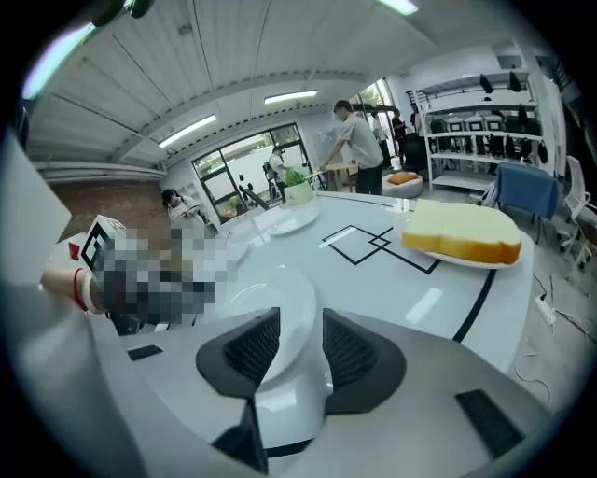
- the spot at pixel [416, 161] distance from lens: 2.2 m
- the spot at pixel [362, 147] camera range: 1.2 m
- the spot at pixel [405, 158] camera depth: 2.4 m
- the spot at pixel [291, 140] camera depth: 4.0 m
- the spot at pixel [231, 240] depth (from camera): 0.5 m
